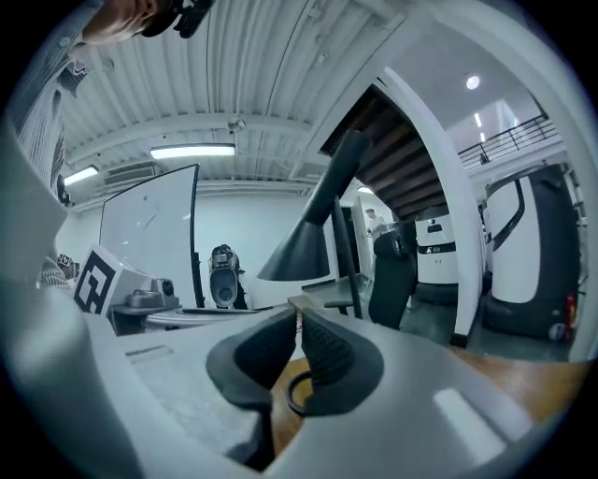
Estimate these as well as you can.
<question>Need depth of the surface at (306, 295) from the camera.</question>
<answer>9.6 ft</answer>
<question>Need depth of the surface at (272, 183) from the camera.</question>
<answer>9.2 ft</answer>
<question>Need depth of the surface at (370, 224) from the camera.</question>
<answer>11.7 ft</answer>
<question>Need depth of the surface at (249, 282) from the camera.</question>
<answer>9.2 ft</answer>
